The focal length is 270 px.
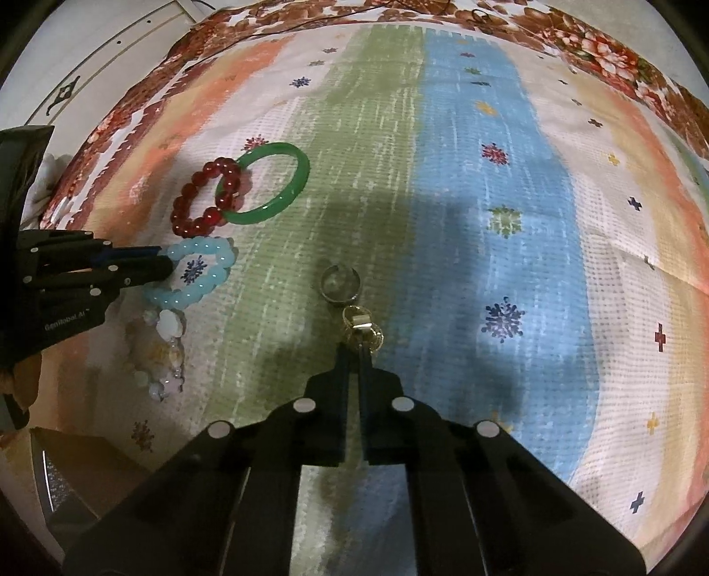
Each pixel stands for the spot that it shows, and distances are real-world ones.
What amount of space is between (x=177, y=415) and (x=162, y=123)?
0.39 meters

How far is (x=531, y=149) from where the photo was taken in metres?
0.16

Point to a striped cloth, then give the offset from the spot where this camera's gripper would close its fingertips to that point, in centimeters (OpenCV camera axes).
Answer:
(465, 187), offset (6.8, -9.9, 2.3)

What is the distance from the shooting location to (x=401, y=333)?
126mm

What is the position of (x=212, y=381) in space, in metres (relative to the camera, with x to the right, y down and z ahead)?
(-0.077, 0.051, 0.127)

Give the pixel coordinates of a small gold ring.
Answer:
(360,324)

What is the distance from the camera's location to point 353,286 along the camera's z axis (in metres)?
0.14

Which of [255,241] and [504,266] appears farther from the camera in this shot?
[255,241]

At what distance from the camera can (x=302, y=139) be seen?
190 mm

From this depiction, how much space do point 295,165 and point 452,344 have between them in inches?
6.13

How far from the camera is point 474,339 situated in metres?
0.12

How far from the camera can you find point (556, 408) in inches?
3.82

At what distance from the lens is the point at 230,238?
162 millimetres

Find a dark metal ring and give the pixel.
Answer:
(340, 284)

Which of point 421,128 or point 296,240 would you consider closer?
point 296,240

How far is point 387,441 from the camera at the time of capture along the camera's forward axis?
0.216 feet

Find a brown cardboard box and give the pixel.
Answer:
(80,465)

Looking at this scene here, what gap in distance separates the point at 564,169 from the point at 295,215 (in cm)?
20.4

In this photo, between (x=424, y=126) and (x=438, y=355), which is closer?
(x=438, y=355)

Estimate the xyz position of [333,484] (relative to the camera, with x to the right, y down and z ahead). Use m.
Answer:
(-0.010, 0.092, 0.101)

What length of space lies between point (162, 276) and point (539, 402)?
23.6 cm
